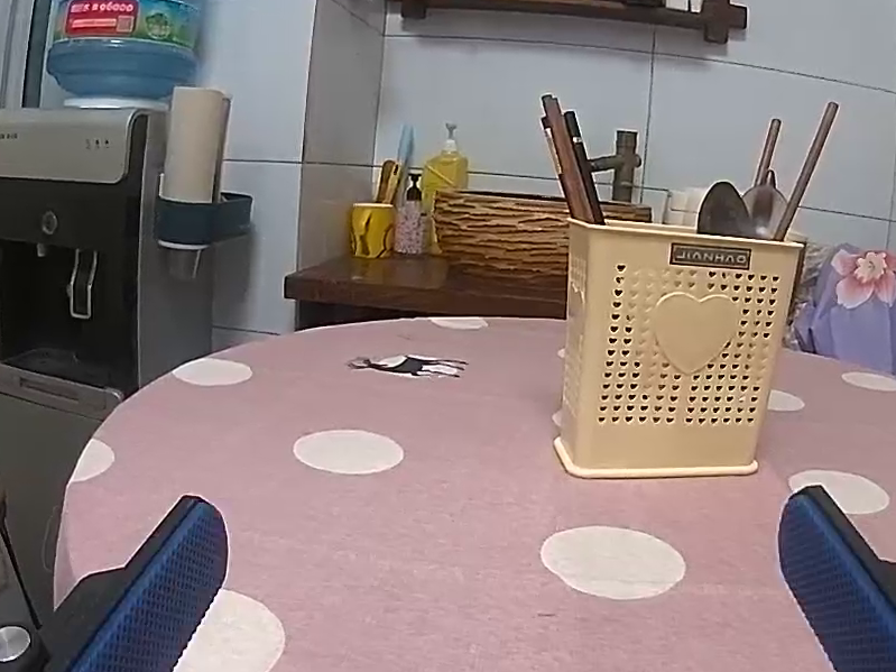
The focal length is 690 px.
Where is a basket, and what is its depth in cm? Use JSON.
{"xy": [486, 229], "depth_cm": 108.1}
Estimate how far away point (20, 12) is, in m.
0.918
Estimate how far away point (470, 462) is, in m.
0.425
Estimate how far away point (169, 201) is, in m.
0.905
